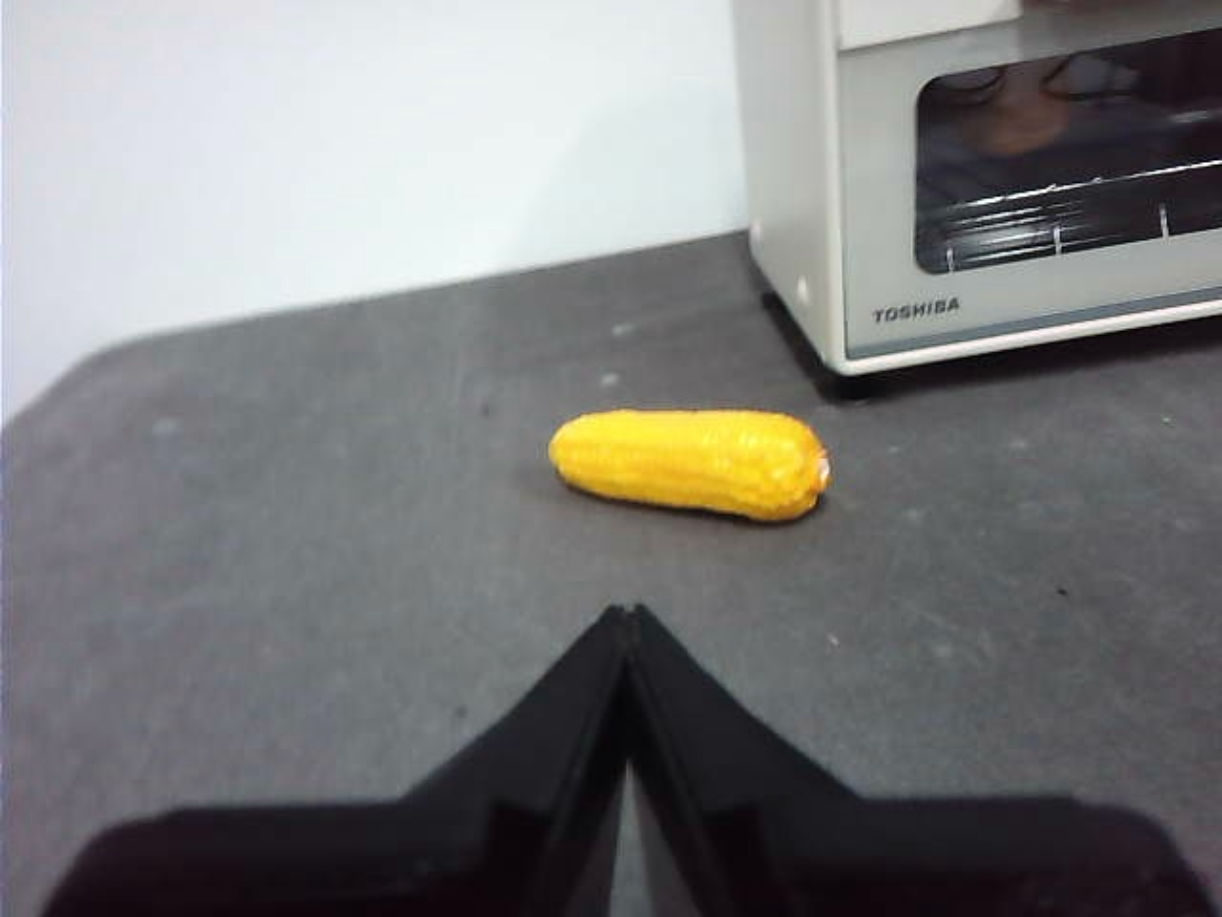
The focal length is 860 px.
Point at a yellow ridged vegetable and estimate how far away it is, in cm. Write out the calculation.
Pixel: (745, 463)
Edges: (683, 506), (697, 412)
Apparent size = √((697 − 683)² + (506 − 412)²) = 95 px
Actual size ≈ 4.3 cm
Depth = focal length × actual size ÷ apparent size = 860 × 4.3 ÷ 95 = 38.9 cm
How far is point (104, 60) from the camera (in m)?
0.646
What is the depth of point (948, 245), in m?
0.397
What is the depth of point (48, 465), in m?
0.548
